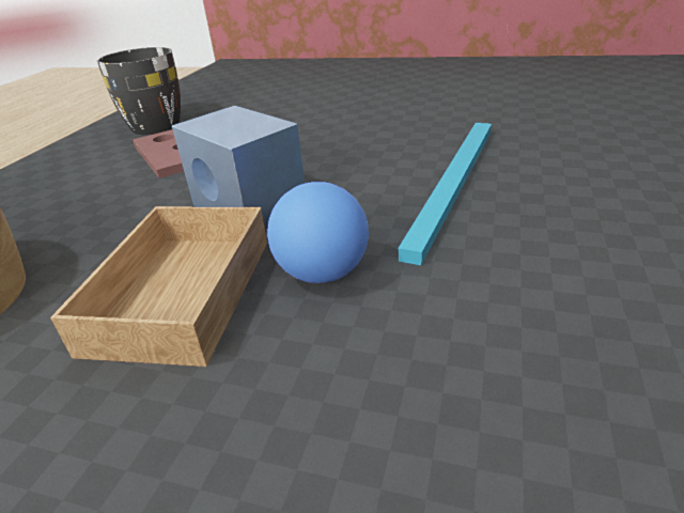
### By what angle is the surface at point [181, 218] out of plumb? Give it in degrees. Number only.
0

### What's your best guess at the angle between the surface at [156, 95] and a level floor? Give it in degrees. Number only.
84

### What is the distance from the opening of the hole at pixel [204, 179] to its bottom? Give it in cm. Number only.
1.2

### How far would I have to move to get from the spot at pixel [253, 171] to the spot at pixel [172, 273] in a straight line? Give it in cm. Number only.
9.6

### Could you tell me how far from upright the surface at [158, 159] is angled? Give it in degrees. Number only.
89

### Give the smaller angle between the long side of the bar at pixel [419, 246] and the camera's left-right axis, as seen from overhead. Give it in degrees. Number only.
66

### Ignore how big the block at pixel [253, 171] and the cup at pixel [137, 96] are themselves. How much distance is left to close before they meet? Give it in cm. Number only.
20.0

